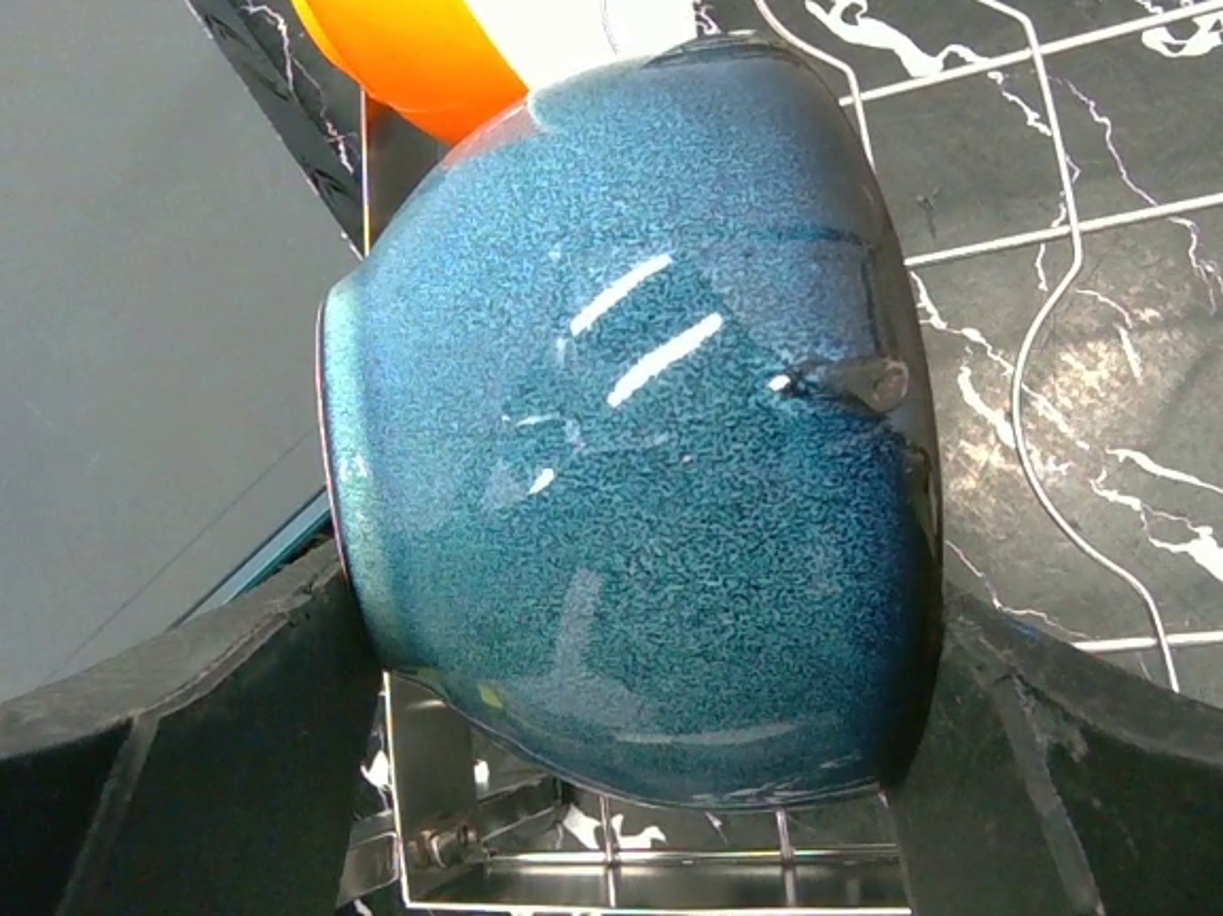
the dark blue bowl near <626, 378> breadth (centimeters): 7.0
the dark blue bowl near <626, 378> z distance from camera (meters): 0.097
